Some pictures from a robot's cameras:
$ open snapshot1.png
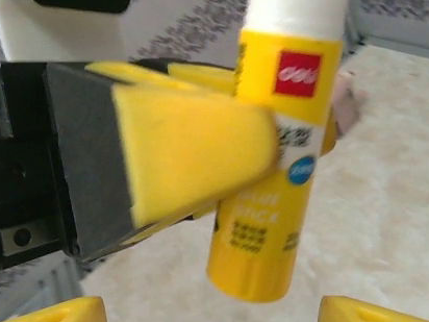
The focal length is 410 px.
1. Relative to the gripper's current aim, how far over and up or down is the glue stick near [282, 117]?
1.7cm right; 4.0cm up
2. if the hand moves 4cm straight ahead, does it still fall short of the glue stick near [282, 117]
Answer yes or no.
no
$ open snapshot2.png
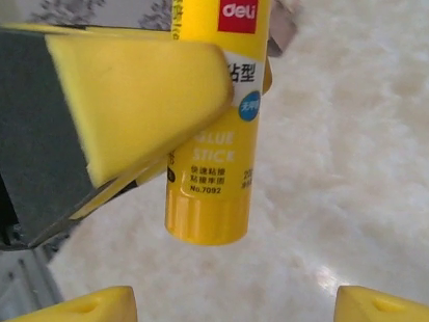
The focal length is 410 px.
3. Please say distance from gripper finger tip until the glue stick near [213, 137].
4.1cm
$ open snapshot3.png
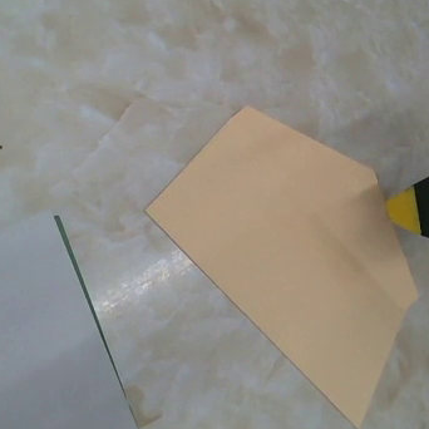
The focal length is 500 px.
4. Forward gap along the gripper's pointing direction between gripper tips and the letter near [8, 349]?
11.6cm
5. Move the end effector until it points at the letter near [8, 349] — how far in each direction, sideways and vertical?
10.7cm left; 12.6cm down
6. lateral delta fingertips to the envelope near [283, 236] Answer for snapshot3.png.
5.1cm right
